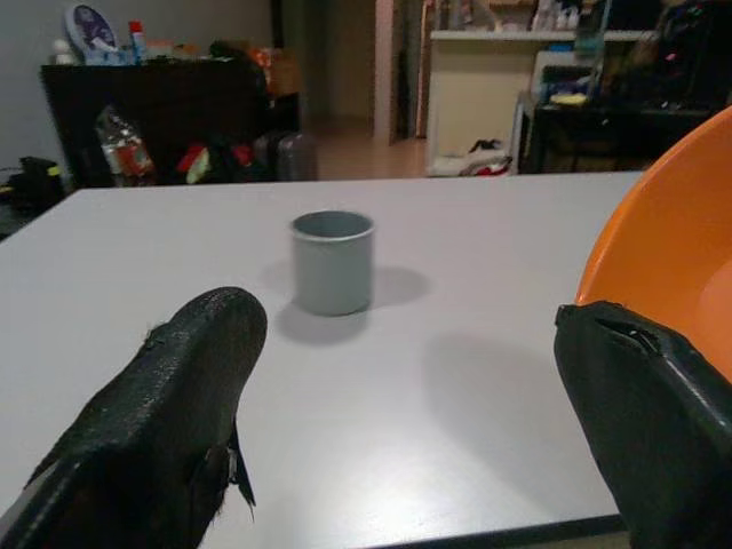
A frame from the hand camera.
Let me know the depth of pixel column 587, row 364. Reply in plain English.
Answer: Its depth is about 8.5 centimeters.
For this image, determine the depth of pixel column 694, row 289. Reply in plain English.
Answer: It's roughly 22.0 centimeters from the lens.
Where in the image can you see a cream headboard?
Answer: I don't see a cream headboard.
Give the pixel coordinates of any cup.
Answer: column 332, row 262
